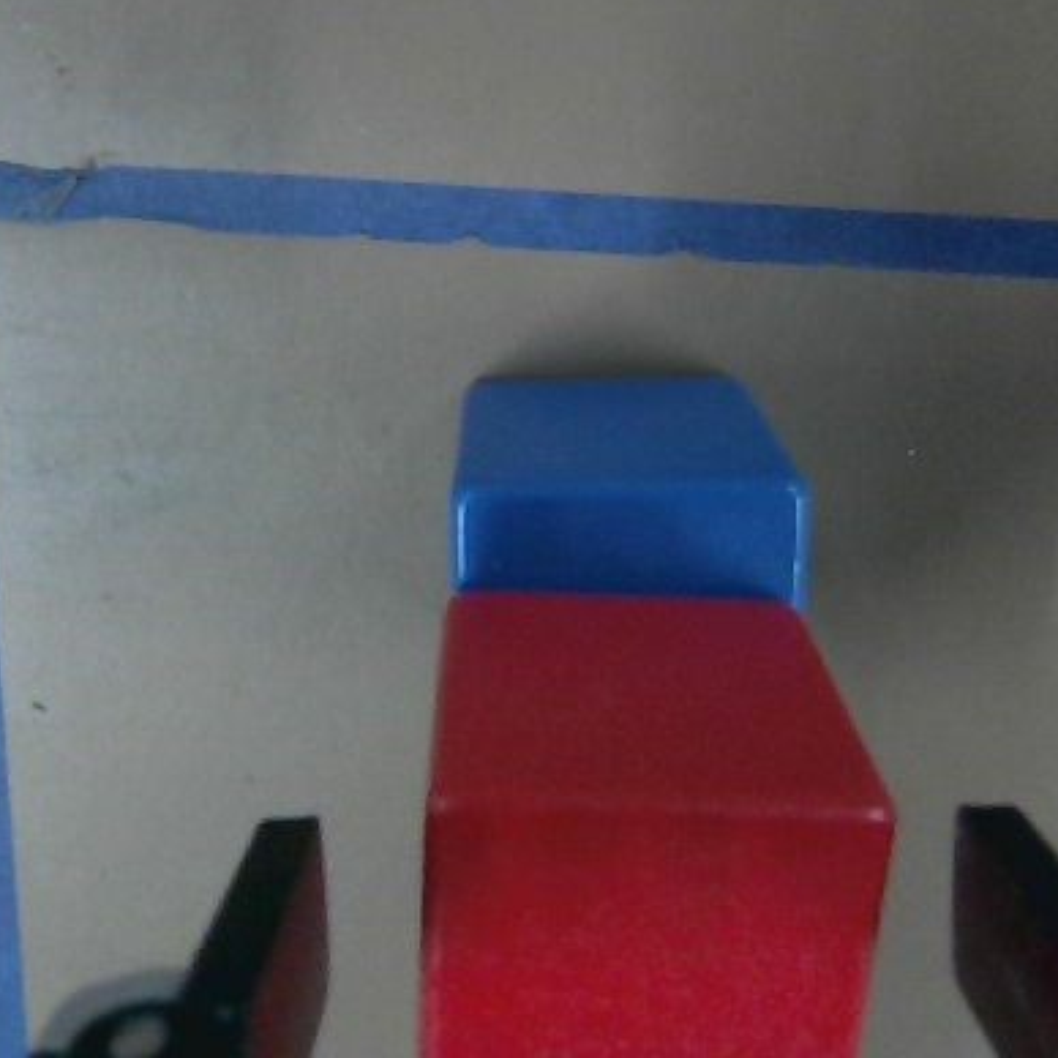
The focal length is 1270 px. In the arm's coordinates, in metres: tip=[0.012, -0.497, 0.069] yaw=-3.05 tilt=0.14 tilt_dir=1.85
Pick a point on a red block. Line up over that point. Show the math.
Red block: at (658, 811)
Where the gripper would land: (633, 860)
Gap right in the image ≈ 0.001 m
Gap up in the image ≈ 0.021 m
Image right, in the arm's axes = (cos(yaw), sin(yaw)) = (cos(-3.05), sin(-3.05)) = (-0.996, -0.091)
Image up, in the arm's axes = (-sin(yaw), cos(yaw)) = (0.091, -0.996)
Move = gap right × image right + gap up × image up = 0.001 × (-0.996, -0.091) + 0.021 × (0.091, -0.996) = (0.001, -0.021) m
New position = tip + move = (0.012, -0.497) + (0.001, -0.021) = (0.013, -0.518) m
Distance to move = √(0.001² + (-0.021)²) = 0.021 m
Lined up before moving (within 0.02 m)? 0.021 ≥ 0.02, so no
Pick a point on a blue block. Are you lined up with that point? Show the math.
Blue block: at (598, 486)
Where the gripper would land: (633, 860)
Gap right in the image ≈ -0.002 m
Gap up in the image ≈ 0.041 m
Image right, in the arm's axes = (cos(yaw), sin(yaw)) = (cos(-3.05), sin(-3.05)) = (-0.996, -0.091)
Image up, in the arm's axes = (-sin(yaw), cos(yaw)) = (0.091, -0.996)
Move = gap right × image right + gap up × image up = -0.002 × (-0.996, -0.091) + 0.041 × (0.091, -0.996) = (0.006, -0.041) m
New position = tip + move = (0.012, -0.497) + (0.006, -0.041) = (0.018, -0.538) m
Distance to move = √(0.006² + (-0.041)²) = 0.041 m
Lined up (within 0.02 m)? 0.041 ≥ 0.02, so no
